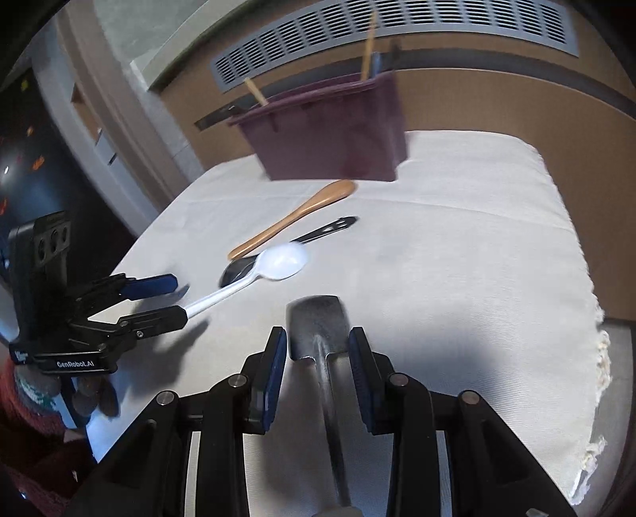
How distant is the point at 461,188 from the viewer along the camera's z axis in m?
0.18

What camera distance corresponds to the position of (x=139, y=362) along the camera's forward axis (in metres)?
0.18

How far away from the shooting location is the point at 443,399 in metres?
0.07

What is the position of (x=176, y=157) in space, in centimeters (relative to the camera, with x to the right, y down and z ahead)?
(-34.6, -27.4, 48.8)

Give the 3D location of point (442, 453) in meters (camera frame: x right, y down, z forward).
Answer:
(0.060, 0.088, 0.081)

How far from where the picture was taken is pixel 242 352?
153mm

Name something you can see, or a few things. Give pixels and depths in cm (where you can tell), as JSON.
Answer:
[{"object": "flat-bladed metal utensil", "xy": [318, 322]}, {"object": "holder", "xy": [330, 135], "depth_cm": 21.2}]

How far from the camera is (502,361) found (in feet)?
0.30

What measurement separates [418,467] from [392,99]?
0.25m

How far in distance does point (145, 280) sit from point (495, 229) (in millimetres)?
301

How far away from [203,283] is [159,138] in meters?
0.46

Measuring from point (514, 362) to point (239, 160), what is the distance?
0.52 m

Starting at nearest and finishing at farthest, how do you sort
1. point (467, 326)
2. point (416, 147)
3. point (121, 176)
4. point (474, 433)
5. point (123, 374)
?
point (474, 433), point (467, 326), point (123, 374), point (416, 147), point (121, 176)

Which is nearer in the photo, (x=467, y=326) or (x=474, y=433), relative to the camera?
(x=474, y=433)

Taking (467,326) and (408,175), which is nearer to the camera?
(467,326)

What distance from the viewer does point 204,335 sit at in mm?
175

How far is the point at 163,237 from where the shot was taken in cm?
33.6

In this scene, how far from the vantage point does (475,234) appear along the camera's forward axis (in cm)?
14.9
